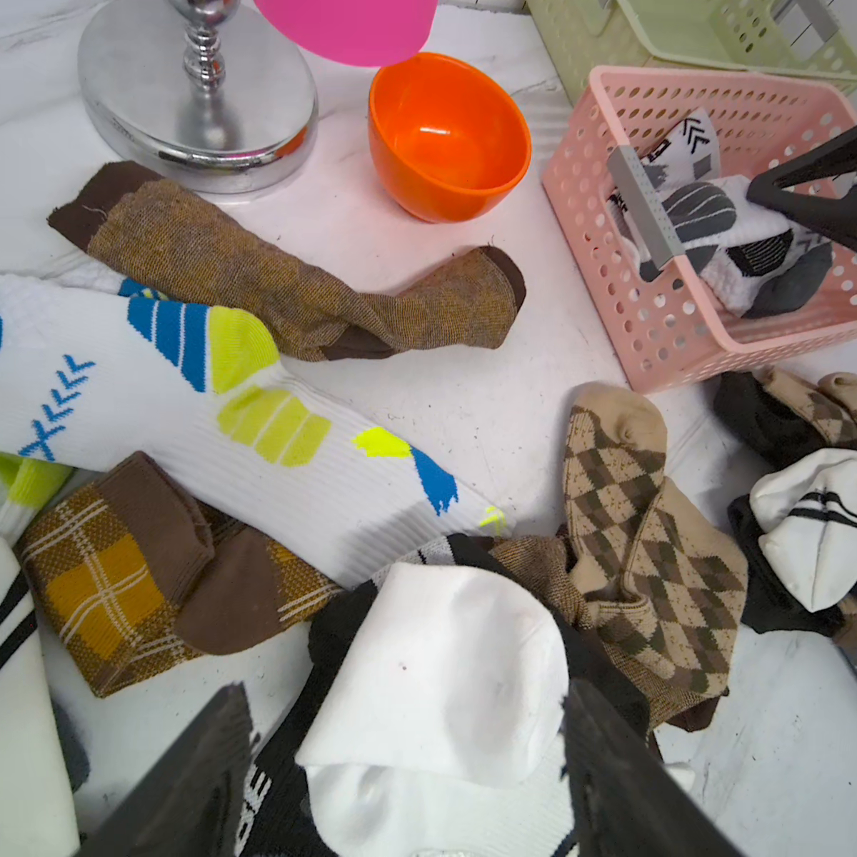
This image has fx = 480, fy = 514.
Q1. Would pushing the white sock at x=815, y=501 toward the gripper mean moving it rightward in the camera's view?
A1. no

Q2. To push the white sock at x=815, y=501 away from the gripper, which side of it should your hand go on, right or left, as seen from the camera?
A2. left

